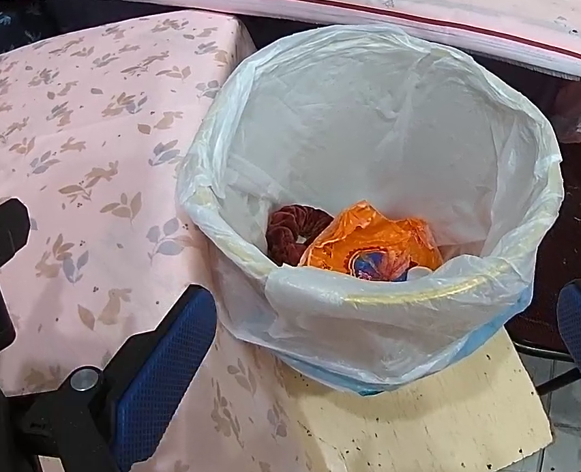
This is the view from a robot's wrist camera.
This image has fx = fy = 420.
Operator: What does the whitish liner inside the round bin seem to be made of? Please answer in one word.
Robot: Plastic
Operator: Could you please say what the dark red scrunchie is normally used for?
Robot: It is normally used for tying back hair.
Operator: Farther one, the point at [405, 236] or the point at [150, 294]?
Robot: The point at [405, 236].
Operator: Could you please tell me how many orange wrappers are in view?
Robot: There is one orange wrapper in view.
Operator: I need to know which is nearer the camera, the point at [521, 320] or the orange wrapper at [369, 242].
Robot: The orange wrapper at [369, 242].
